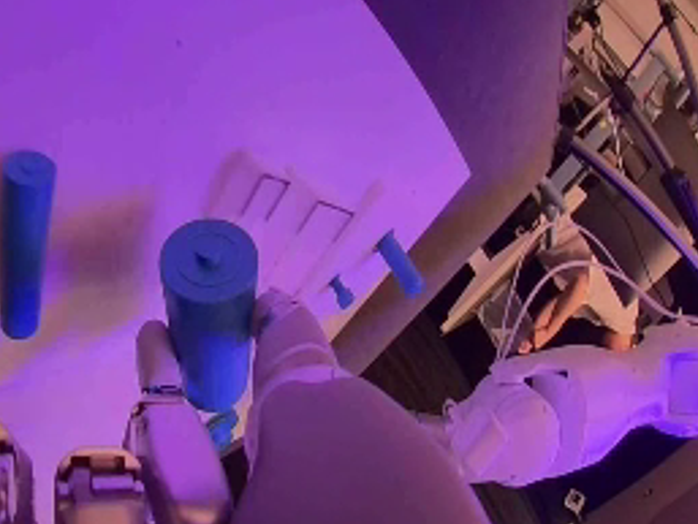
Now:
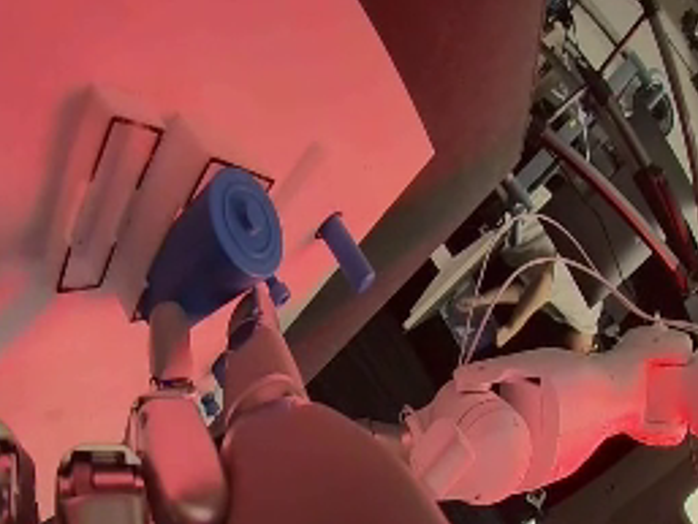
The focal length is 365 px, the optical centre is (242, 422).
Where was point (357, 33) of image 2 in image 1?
[412, 98]
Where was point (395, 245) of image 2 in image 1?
[438, 253]
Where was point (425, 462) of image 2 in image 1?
[463, 447]
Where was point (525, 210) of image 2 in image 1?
[559, 212]
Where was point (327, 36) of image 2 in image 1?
[391, 104]
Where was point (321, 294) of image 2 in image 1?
[373, 298]
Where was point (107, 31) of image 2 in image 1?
[259, 114]
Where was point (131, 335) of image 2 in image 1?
hidden
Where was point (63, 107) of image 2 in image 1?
[225, 162]
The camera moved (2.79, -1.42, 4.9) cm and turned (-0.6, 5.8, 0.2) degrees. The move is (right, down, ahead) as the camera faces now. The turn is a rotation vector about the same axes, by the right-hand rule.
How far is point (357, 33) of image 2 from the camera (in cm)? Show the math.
Match in image 1: (412, 98)
Lens distortion: too large to triangulate
Estimated depth ≈ 11.3 cm
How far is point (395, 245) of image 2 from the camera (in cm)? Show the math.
Match in image 1: (438, 253)
Lens distortion: too large to triangulate
Estimated depth ≈ 40.5 cm
